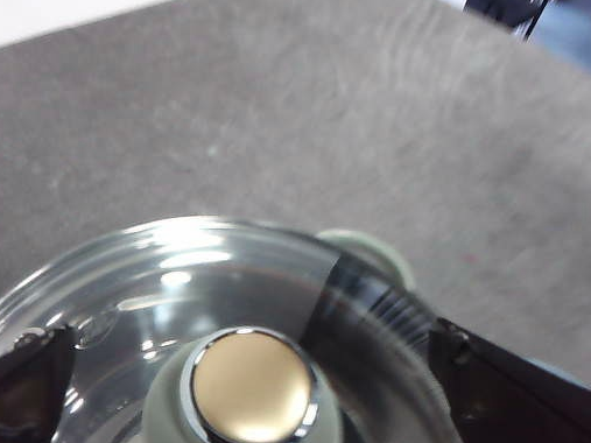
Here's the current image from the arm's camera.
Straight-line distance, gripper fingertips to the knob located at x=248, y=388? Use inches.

The knob located at x=248, y=388 sits 1.9 in from the gripper's fingertips.

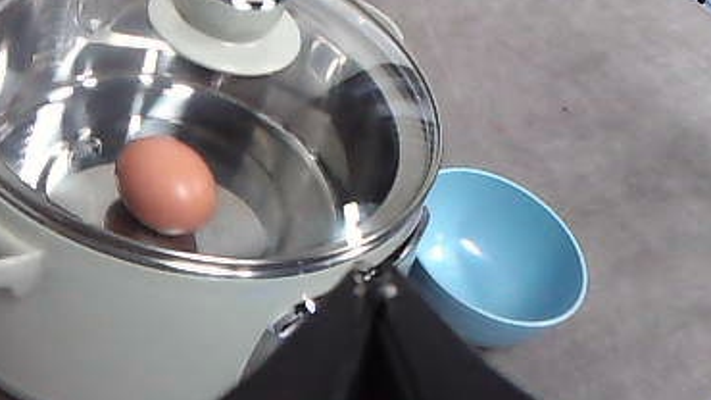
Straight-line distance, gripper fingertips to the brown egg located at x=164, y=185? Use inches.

The brown egg located at x=164, y=185 sits 12.5 in from the gripper's fingertips.

